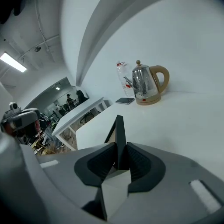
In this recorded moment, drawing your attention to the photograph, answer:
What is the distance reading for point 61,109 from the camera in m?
4.360

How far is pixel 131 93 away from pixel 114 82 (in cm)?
34.1

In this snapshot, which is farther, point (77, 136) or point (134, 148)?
point (77, 136)

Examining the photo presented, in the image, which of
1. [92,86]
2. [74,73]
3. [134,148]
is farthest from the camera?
[74,73]

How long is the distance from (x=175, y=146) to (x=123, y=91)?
727mm

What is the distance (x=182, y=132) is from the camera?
0.440 feet

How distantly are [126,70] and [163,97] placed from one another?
37.8 cm

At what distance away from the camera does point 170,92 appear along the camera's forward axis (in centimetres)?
31.4

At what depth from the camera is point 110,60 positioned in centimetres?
60.9

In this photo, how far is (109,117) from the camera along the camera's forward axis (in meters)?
0.430

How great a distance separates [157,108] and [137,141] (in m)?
0.199

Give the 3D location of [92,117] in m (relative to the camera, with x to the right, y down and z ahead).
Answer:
(-0.881, 0.226, 2.982)

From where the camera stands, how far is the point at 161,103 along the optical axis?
290mm

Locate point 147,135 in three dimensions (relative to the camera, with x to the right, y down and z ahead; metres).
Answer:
(0.121, 0.084, 0.200)

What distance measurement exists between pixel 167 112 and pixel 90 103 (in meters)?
1.173

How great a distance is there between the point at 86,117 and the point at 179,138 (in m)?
3.401

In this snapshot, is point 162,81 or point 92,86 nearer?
point 162,81

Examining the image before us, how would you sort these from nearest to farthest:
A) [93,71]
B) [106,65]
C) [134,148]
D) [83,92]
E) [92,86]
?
[134,148], [106,65], [93,71], [92,86], [83,92]

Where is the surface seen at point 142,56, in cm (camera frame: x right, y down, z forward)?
(19.5, -38.0, 33.4)

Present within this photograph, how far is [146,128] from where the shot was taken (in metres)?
0.229

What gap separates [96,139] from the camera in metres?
0.305

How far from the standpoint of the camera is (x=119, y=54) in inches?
18.42
